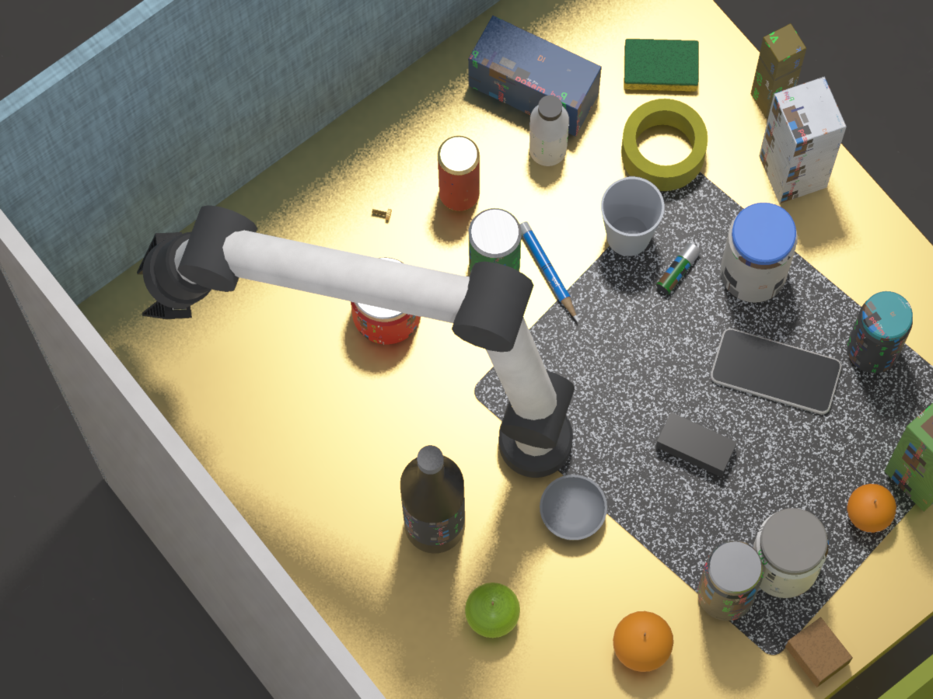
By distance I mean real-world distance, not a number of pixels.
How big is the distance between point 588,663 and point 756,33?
142.8 centimetres

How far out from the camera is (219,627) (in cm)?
416.2

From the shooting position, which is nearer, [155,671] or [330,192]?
[330,192]

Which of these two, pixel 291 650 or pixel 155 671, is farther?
pixel 155 671

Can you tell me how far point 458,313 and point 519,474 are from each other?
1.617 feet

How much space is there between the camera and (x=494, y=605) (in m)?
3.366

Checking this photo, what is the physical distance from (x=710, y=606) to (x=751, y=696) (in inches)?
4.80

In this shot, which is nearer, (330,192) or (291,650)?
(291,650)

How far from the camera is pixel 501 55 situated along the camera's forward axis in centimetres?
356.0

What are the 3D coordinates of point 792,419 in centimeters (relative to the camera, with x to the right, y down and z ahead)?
(40.9, 8.7, 349.9)

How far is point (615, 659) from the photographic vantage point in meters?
3.407

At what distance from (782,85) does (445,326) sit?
1.730 feet

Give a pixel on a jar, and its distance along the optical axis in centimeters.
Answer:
(880, 332), 338.6 centimeters

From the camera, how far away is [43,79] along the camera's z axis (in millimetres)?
2998

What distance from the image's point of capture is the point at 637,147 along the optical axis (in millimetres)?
3562

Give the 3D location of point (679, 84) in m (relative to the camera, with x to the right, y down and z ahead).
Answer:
(0.277, -0.344, 3.617)

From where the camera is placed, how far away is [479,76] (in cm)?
359.6

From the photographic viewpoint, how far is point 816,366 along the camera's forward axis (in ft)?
11.520
